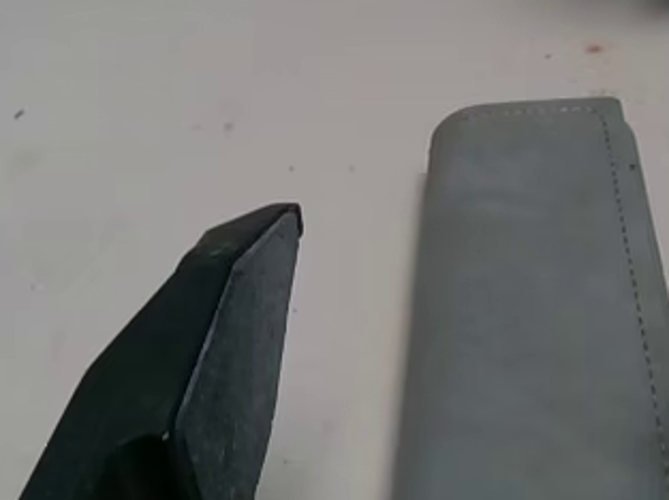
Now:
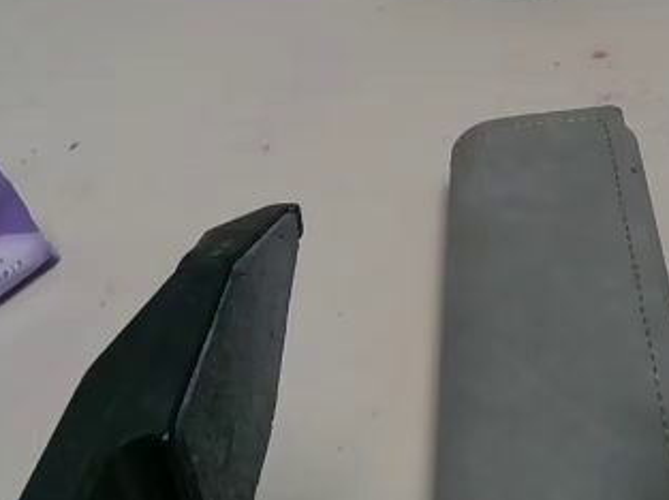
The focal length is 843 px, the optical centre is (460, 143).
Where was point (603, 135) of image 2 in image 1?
[600, 128]
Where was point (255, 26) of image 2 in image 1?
[227, 0]
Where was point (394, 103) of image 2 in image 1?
[371, 87]
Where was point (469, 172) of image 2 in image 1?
[449, 160]
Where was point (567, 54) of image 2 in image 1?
[560, 46]
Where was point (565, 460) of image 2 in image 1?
[546, 490]
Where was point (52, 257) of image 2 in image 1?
out of view
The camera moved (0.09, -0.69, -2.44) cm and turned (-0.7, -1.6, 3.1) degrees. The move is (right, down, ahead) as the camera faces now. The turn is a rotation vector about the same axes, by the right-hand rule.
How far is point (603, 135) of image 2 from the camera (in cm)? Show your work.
Same point in image 1: (600, 128)
Lens distortion: small
Without the rotation = (600, 128) rotated by (0.7, 1.6, -3.1) degrees = (623, 109)
Shift in y = 109 − 135 = -26 px
Pixels from centre = 109 − 143 = -34 px
Depth = (focal length × move down − pixels from centre × move ahead) ÷ shift = (843 × (-0.69) − (-34) × (-2.44)) ÷ (-26) = (-581.67 − 82.96) ÷ (-26) = -664.63 ÷ (-26) = 25.6 cm
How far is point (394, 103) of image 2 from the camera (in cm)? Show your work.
Same point in image 1: (371, 87)
Lens distortion: small
Without the rotation = (371, 87) rotated by (0.7, 1.6, -3.1) degrees = (391, 81)
Shift in y = 81 − 103 = -22 px
Pixels from centre = 81 − 143 = -62 px
Depth = (focal length × move down − pixels from centre × move ahead) ÷ shift = (843 × (-0.69) − (-62) × (-2.44)) ÷ (-22) = (-581.67 − 151.28) ÷ (-22) = -732.95 ÷ (-22) = 33.3 cm
